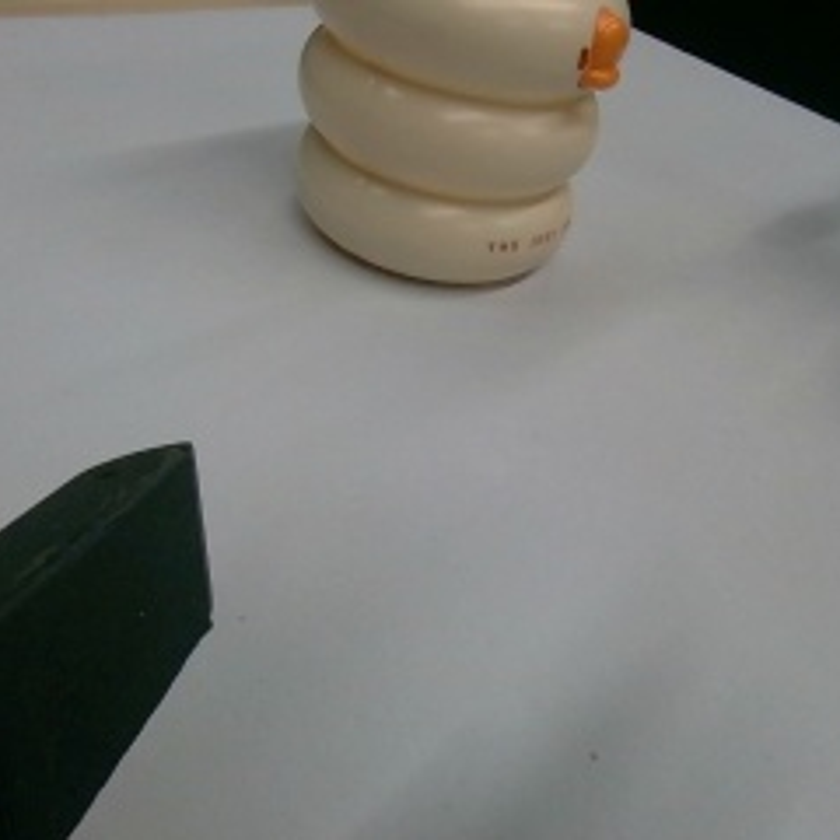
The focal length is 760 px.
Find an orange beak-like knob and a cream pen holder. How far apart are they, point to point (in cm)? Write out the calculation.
Orange beak-like knob: pixel (603, 54), depth ≈ 22.2 cm
Cream pen holder: pixel (449, 82), depth ≈ 21.7 cm
Gap across the image ≈ 4.6 cm
Depth gap = 22.2 - 21.7 = 0.5 cm
Total distance = √(gap across the image² + depth gap²) = √(4.6² + 0.5²) = 4.6 cm
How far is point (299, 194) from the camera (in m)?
0.265
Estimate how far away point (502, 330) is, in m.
0.258
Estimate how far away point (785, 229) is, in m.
0.382
